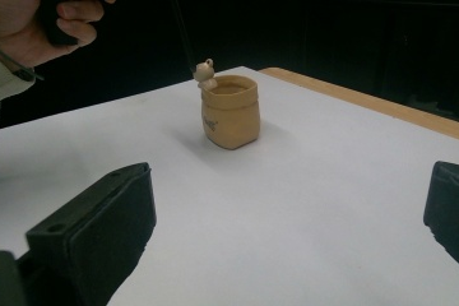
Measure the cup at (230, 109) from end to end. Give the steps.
Physical size ≈ 10.6 cm
Opposite edges: (230, 75), (230, 149)
Size in pixels = 149 − 75 = 74 px
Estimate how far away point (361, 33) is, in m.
1.453
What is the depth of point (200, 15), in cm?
102.6
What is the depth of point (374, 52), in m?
1.489
